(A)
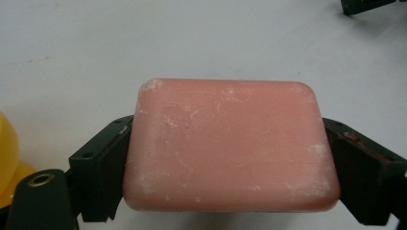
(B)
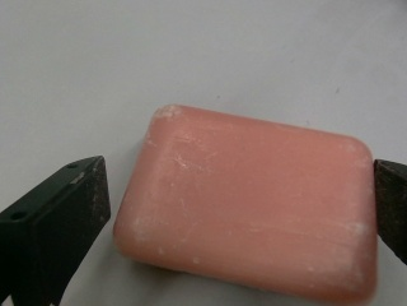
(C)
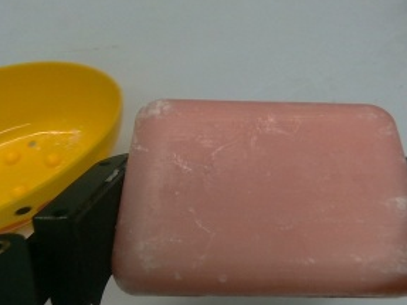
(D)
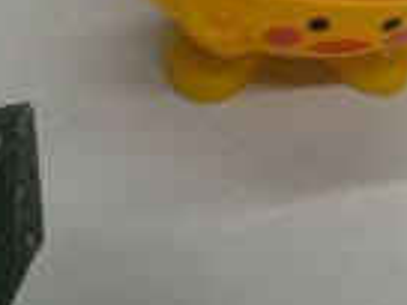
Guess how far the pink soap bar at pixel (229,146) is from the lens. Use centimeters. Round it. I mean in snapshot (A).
7
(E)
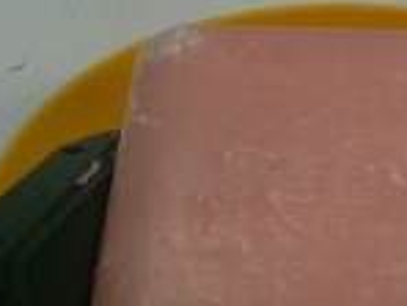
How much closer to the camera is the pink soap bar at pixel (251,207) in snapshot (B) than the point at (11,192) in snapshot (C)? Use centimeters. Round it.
7
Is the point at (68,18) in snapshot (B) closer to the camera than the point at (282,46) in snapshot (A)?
yes
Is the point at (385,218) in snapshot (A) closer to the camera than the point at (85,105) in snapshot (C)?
yes
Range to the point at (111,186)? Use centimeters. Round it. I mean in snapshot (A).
7
